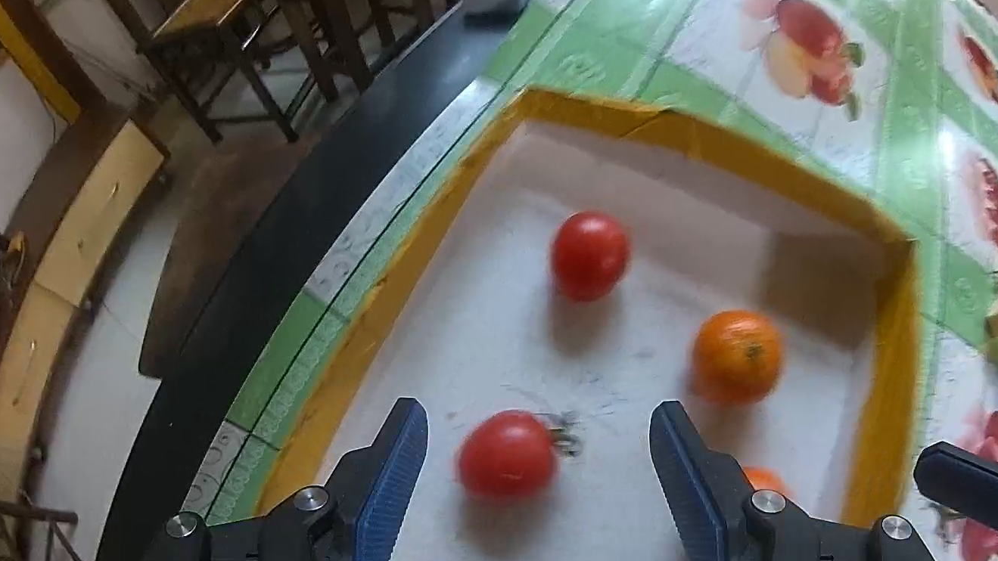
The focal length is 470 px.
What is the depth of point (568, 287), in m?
0.168
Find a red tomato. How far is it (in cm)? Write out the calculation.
Location: (590, 251)
Opposite edges: (590, 211), (590, 300)
Apparent span = 300 - 211 = 89 px
Real span ~ 3.3 cm
Depth = focal length * real span / apparent span = 470 * 3.3 / 89 = 17.4 cm
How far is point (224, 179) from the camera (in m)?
0.588
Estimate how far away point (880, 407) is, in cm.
13.9
